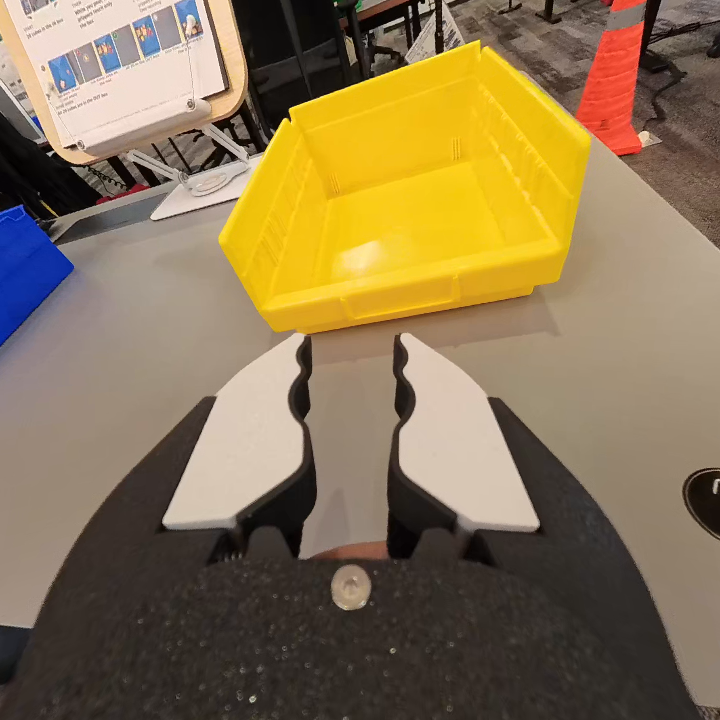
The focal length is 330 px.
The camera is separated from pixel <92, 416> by 29 cm.
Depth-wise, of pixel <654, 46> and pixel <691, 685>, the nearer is pixel <691, 685>.
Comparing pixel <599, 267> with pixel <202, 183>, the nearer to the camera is pixel <599, 267>.
